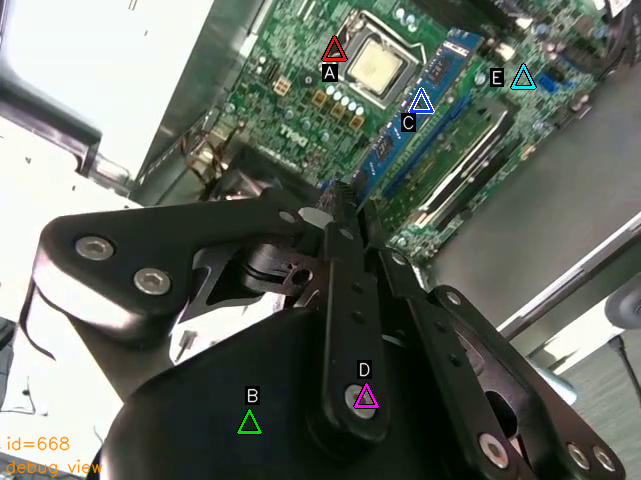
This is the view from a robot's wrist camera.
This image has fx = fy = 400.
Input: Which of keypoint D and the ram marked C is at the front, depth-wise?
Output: keypoint D
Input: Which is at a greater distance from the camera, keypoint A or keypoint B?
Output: keypoint A
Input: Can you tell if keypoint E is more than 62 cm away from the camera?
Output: no
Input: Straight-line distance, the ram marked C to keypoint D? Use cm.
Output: around 11.5 cm
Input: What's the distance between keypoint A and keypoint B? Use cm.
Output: around 30.2 cm
